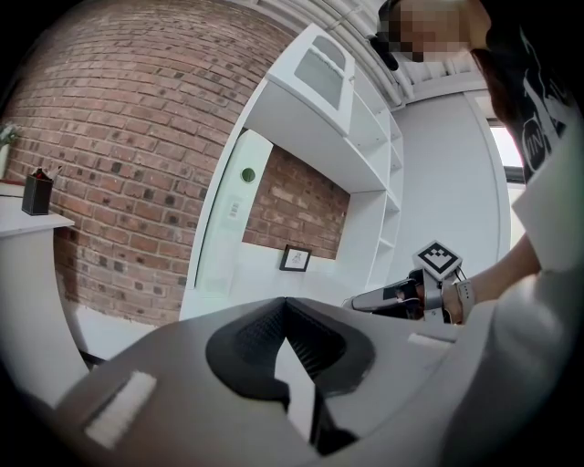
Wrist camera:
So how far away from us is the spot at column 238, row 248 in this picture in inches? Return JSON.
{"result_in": 9.6}
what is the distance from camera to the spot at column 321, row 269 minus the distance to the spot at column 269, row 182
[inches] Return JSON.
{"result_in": 5.5}
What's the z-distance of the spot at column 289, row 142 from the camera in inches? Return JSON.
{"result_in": 19.4}
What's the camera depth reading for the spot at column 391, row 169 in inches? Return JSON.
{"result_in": 32.7}
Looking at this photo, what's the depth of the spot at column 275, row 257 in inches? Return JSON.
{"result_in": 22.4}
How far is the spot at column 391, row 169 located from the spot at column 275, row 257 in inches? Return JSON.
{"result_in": 41.0}
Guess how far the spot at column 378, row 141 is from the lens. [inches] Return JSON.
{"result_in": 25.8}
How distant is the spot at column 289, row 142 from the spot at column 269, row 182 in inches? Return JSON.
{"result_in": 7.7}
